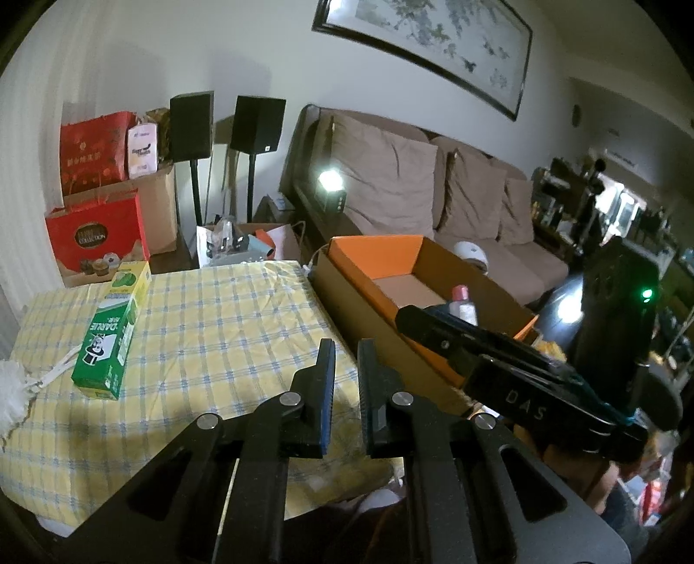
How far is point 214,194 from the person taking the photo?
1061 mm

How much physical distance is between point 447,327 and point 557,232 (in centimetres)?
228.0

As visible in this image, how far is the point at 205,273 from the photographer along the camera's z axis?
42.2 centimetres

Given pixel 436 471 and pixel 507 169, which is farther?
pixel 507 169

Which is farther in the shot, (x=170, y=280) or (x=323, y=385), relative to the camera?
(x=170, y=280)

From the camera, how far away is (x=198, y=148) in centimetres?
68.0

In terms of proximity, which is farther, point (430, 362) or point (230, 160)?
point (230, 160)

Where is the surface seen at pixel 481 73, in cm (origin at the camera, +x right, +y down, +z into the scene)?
(89.6, -134.3, 118.4)

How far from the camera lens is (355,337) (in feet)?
1.24

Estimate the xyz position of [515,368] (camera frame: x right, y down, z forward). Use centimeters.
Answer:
(6.9, 3.6, 8.7)

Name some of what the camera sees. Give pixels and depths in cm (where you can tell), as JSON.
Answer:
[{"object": "white duster", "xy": [13, 390]}, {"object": "orange-lined cardboard box", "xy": [372, 256], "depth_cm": 49.2}, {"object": "yellow checked table", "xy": [226, 321], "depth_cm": 34.9}, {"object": "brown sofa", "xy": [439, 188], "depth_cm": 125.6}, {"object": "green toothpaste carton", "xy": [113, 339]}]

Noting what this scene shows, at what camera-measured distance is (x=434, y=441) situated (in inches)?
2.29

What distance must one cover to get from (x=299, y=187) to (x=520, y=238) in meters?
1.52

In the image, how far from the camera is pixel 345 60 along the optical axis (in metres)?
0.93

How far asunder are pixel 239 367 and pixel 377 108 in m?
1.31

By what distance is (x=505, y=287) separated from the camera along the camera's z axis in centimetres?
102.4

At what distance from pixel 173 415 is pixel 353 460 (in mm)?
196

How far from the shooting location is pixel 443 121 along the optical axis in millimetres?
1318
